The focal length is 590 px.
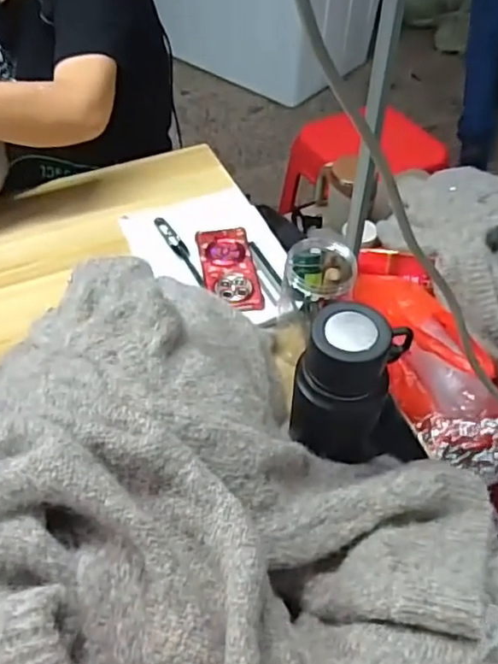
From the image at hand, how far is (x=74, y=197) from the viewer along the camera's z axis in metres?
0.970

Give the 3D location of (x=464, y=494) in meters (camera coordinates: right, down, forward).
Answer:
(0.188, 0.142, 0.512)

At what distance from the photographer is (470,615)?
0.385 m

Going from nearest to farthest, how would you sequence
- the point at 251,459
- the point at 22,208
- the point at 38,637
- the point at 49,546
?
the point at 38,637, the point at 49,546, the point at 251,459, the point at 22,208

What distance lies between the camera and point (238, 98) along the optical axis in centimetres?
245.7

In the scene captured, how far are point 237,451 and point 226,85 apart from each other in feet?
7.801

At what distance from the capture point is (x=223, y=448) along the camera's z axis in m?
0.453

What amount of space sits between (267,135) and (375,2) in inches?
27.37

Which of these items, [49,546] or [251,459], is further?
[251,459]

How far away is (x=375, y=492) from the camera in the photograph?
0.487 meters

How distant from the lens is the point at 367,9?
7.718 ft

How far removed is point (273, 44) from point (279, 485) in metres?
2.221

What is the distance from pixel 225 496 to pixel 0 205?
0.720 meters

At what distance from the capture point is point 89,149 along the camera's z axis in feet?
3.454

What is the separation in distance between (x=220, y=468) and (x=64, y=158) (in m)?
0.753

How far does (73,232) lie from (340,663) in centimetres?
72.6

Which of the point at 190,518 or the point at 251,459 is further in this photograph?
the point at 251,459

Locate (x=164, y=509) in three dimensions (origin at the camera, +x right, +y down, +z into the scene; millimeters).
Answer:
(-60, 125, 417)

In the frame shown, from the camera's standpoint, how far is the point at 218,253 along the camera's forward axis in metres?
0.861

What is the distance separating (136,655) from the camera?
34.6 cm

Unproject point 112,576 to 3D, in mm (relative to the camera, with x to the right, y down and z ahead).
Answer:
(-85, 152, 367)

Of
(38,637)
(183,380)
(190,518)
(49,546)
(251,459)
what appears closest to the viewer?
(38,637)

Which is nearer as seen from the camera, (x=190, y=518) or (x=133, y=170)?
(x=190, y=518)
